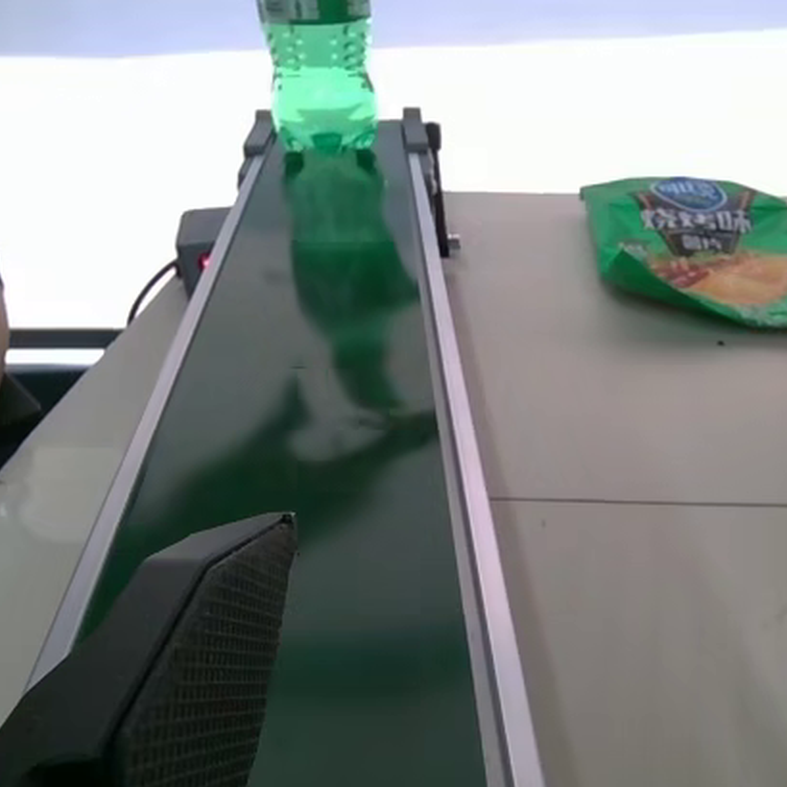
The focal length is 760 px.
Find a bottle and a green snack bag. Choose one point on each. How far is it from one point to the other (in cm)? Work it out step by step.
Bottle: at (325, 110), depth ≈ 44.5 cm
Green snack bag: at (718, 248), depth ≈ 45.5 cm
Gap across the image ≈ 24.9 cm
Depth gap = 45.5 − 44.5 = 1.0 cm
Straight-line distance = √(gap across the image² + depth gap²) = √(24.9² + 1.0²) = 24.9 cm
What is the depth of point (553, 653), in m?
0.240
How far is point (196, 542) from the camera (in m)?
0.087
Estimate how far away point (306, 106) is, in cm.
44.4
